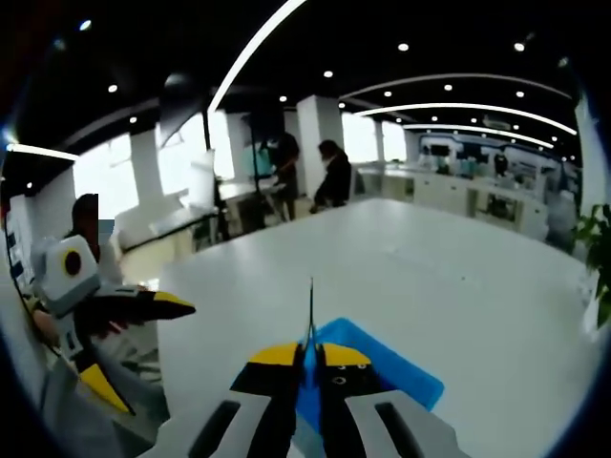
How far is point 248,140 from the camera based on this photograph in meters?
1.671

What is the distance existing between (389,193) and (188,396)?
338.8cm

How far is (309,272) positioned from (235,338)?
0.237 metres

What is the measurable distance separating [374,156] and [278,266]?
17.395 ft

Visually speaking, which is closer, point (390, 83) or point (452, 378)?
point (452, 378)

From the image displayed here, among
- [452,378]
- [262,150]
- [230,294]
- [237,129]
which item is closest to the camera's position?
[452,378]

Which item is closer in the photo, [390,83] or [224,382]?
[224,382]

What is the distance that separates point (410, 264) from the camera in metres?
0.454

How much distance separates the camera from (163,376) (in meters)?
0.206

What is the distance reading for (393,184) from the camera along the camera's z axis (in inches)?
115.96

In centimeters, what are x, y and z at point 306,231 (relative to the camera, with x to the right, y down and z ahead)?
(-0.4, -4.8, 73.9)

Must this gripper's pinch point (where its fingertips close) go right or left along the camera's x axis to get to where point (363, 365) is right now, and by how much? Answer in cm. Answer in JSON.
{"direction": "right", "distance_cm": 2.0}

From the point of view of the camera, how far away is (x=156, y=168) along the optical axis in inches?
107.38

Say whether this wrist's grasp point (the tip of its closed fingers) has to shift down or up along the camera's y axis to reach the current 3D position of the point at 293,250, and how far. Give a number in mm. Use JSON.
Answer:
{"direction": "up", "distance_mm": 44}

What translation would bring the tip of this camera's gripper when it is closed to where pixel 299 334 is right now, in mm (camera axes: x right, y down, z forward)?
(-18, 83, 177)

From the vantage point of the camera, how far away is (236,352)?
0.884 ft

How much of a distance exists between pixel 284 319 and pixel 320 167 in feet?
11.937

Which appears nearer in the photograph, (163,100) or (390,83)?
(163,100)

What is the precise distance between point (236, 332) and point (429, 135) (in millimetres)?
6183

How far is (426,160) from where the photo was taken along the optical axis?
13.196ft

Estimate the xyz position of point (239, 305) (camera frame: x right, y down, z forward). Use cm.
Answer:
(-13.9, 12.4, 37.9)

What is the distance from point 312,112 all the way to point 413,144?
345.1cm

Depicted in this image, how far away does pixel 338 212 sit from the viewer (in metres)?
0.933

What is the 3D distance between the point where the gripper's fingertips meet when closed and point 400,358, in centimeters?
13.0

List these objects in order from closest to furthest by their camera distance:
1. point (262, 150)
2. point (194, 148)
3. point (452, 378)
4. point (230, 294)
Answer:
point (452, 378) < point (230, 294) < point (262, 150) < point (194, 148)

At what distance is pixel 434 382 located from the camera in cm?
14.2

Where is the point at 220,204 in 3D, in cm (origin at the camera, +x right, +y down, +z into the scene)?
(-38.5, -17.5, 81.7)
